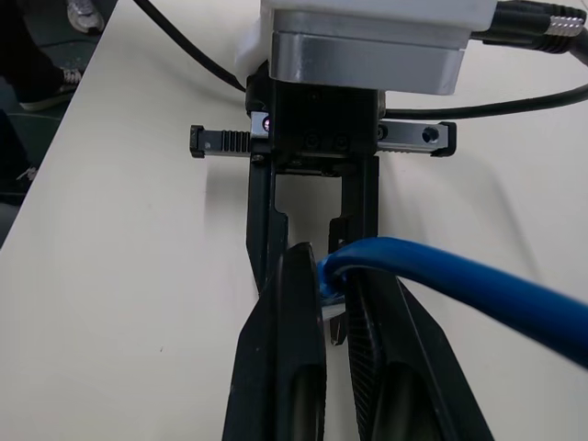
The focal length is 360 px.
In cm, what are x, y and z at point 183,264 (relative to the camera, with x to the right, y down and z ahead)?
(-4.9, 1.8, 16.3)

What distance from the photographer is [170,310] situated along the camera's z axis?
0.152 meters

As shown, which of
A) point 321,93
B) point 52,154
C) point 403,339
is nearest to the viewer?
point 403,339

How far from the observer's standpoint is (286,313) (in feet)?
0.221

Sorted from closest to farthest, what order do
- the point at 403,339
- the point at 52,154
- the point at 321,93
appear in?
the point at 403,339
the point at 321,93
the point at 52,154

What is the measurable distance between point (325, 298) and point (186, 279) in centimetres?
9.0

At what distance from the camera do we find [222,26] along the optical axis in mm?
239

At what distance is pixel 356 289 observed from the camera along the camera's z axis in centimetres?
7.5

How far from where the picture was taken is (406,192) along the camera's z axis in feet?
0.648

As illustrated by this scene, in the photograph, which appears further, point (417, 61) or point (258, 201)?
point (258, 201)

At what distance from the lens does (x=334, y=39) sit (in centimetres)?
7.3

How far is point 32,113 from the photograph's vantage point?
0.994 m

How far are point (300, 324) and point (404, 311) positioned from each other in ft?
0.067

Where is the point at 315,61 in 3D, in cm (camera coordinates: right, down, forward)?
(0.5, -3.4, 7.5)

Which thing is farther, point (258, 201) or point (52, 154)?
point (52, 154)

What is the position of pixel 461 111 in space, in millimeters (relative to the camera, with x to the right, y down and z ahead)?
(94, -61, 198)

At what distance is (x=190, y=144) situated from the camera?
0.143 m

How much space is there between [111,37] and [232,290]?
0.604 feet

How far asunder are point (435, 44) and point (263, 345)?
69mm

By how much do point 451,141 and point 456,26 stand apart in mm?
73

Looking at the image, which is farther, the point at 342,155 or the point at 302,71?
the point at 342,155

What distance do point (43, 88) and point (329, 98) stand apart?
3.711ft

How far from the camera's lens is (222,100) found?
0.686ft
